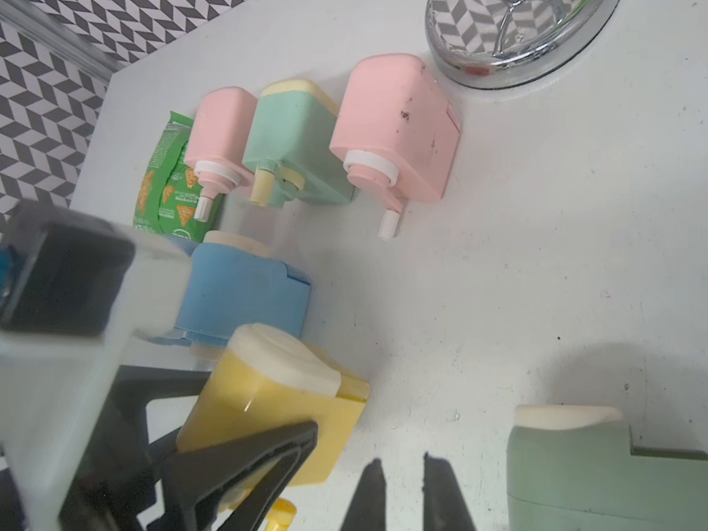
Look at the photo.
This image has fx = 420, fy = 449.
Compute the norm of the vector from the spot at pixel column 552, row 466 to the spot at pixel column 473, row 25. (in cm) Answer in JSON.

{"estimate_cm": 26.8}

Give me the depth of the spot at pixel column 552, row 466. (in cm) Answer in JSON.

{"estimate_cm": 17.3}

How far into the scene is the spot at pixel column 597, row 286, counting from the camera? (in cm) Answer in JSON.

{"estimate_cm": 22.6}

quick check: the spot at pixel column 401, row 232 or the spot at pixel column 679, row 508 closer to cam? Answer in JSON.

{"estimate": "spot at pixel column 679, row 508"}

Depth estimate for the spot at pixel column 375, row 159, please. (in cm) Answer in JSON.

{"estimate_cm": 24.8}

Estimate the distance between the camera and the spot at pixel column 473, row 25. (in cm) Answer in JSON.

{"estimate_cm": 29.1}

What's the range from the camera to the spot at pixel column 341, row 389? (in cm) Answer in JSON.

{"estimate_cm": 23.3}

